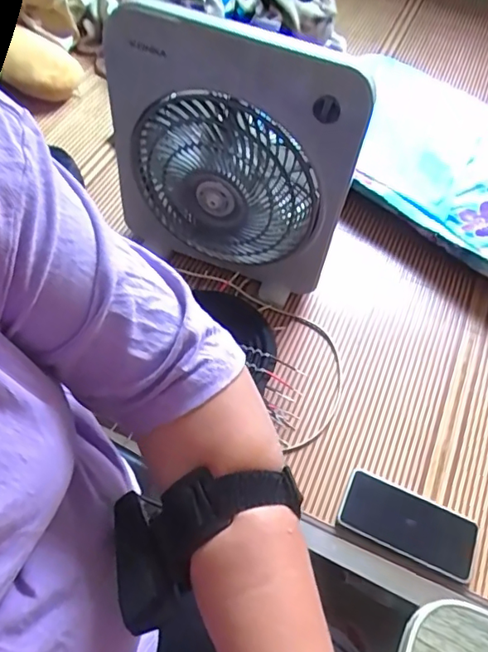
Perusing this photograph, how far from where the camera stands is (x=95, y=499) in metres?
0.336

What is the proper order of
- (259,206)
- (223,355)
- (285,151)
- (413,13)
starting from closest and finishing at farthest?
(223,355)
(285,151)
(259,206)
(413,13)

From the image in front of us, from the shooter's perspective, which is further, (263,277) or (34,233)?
(263,277)

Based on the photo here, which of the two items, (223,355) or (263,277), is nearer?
(223,355)

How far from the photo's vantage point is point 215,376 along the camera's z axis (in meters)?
0.294

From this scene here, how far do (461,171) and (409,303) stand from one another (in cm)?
43.8

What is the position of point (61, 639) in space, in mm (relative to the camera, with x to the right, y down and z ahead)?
(-94, 161, 278)

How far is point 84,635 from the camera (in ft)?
0.942

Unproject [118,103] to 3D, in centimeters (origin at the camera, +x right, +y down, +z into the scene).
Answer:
(-15.9, -28.0, 67.3)

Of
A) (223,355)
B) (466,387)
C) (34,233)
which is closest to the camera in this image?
(34,233)

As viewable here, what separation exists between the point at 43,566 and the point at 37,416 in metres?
0.089

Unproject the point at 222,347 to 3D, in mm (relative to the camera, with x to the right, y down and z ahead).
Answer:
(-12, 13, 308)

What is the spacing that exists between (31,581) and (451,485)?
60.1 centimetres

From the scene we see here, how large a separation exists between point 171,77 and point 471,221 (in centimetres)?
52.2

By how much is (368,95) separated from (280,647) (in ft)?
1.650

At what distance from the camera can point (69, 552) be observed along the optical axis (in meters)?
0.298

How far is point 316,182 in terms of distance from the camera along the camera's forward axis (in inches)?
25.77

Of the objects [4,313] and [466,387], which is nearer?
[4,313]

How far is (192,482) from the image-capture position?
28.3 centimetres

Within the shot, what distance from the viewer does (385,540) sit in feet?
2.120

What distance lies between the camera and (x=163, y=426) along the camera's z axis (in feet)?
0.977

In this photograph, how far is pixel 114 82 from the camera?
66.3 centimetres

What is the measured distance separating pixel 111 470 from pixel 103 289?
0.527 feet
